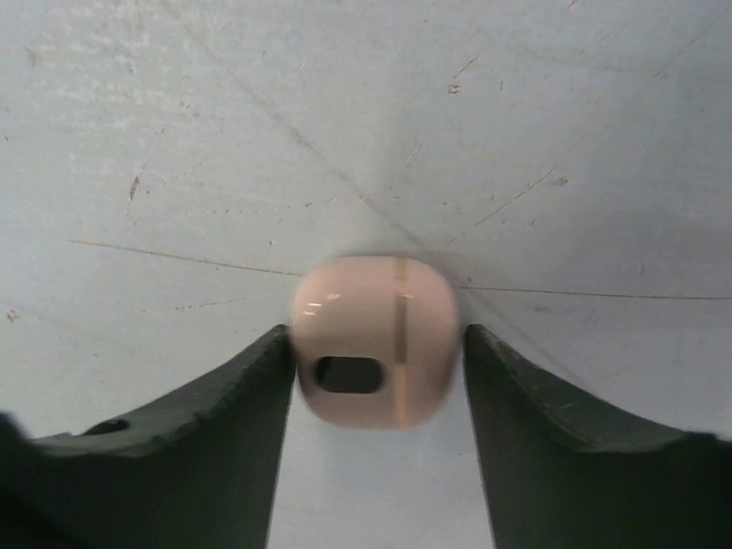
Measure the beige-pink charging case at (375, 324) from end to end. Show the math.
Physical span ≈ 4.9 cm
Edges: (375, 256), (375, 428)
Span in the image = 428 − 256 = 172 px
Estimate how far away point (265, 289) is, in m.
0.144
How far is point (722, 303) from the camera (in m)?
0.144
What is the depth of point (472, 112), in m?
0.119
